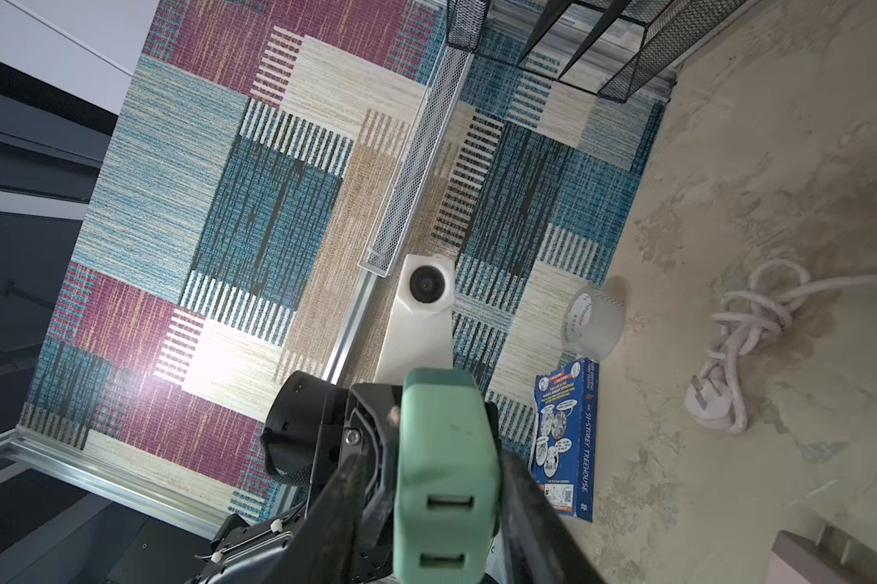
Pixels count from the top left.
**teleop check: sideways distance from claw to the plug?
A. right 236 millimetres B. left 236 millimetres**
A. right 236 millimetres

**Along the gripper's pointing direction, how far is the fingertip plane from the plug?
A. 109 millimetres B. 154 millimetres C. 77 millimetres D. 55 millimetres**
B. 154 millimetres

